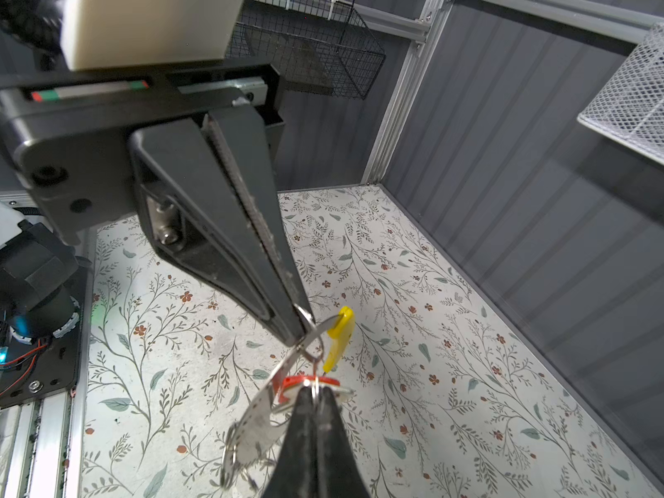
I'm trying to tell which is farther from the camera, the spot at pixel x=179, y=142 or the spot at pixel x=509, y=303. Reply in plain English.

Ranking the spot at pixel x=179, y=142 and the spot at pixel x=509, y=303 by depth, the farther comes out as the spot at pixel x=509, y=303.

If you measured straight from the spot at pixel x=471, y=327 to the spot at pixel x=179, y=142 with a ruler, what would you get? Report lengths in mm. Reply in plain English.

The direct distance between the spot at pixel x=471, y=327 and the spot at pixel x=179, y=142 works out to 612 millimetres.

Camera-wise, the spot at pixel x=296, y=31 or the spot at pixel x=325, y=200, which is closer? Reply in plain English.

Weighing the spot at pixel x=296, y=31 against the spot at pixel x=325, y=200 for camera distance, the nearer is the spot at pixel x=296, y=31.

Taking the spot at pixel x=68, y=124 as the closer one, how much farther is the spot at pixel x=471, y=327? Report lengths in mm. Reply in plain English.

From the camera, the spot at pixel x=471, y=327 is more distant than the spot at pixel x=68, y=124 by 502 millimetres.

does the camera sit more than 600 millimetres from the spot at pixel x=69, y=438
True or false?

False.

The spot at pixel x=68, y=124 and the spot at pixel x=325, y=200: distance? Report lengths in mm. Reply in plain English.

The distance separating the spot at pixel x=68, y=124 and the spot at pixel x=325, y=200 is roughly 682 millimetres.

